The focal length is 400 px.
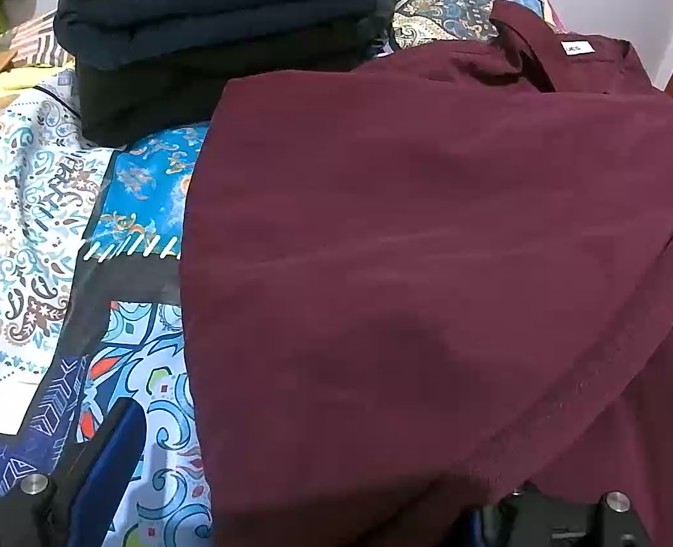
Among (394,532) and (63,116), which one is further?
(63,116)

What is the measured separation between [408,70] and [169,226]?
17.5 centimetres

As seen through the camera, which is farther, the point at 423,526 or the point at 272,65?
the point at 272,65

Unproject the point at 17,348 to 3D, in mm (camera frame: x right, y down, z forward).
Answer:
(-182, 41, 172)

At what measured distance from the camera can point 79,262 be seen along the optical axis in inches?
8.12

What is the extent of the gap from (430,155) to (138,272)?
0.166 metres

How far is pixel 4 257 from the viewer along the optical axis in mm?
174

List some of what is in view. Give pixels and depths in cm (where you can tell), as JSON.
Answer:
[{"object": "patchwork quilt", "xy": [13, 243], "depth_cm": 17.9}, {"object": "shirt", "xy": [436, 243]}]

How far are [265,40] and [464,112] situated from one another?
6.28 inches

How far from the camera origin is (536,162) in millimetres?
164

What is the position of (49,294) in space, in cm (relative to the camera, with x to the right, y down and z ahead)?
(-16.8, 1.0, 19.1)

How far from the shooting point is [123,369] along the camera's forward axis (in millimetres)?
167

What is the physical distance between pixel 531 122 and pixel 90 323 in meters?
0.265

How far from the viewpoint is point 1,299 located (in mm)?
169

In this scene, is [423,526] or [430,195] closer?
[423,526]

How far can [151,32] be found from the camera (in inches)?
8.11

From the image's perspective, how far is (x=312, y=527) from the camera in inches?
3.33

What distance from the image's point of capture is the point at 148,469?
0.126m
